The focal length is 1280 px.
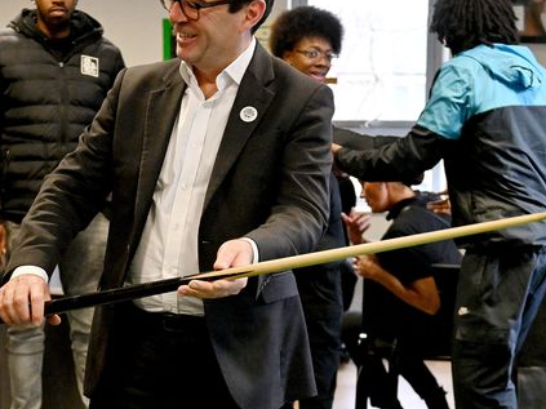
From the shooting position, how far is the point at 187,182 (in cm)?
232

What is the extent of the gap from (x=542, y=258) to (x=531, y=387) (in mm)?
581

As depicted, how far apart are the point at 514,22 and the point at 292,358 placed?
1625 millimetres

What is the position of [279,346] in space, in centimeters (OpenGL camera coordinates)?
(1, -26, -238)

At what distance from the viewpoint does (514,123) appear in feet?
11.6

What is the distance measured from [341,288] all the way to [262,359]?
1.76 metres

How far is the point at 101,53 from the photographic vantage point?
4200mm

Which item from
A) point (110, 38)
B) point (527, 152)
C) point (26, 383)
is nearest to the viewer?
point (527, 152)

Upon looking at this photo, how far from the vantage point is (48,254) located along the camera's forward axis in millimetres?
2254

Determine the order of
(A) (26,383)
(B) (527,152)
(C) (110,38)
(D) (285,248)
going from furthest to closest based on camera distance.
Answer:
(C) (110,38) > (A) (26,383) > (B) (527,152) > (D) (285,248)

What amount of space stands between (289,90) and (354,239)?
200cm

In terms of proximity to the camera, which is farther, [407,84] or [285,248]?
[407,84]

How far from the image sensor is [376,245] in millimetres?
2143

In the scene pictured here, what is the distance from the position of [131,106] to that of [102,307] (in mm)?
379

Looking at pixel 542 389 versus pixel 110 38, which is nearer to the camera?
pixel 542 389

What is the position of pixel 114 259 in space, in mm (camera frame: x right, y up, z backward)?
(-292, -102, -2342)

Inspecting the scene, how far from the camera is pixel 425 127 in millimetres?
3593

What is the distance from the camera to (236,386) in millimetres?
2281

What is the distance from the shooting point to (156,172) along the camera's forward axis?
2306mm

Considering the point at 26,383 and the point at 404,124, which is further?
the point at 404,124

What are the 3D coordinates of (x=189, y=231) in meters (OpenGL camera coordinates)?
(-0.15, -0.05, -2.30)

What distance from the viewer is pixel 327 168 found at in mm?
2374

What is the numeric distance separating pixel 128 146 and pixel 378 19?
15.7 feet
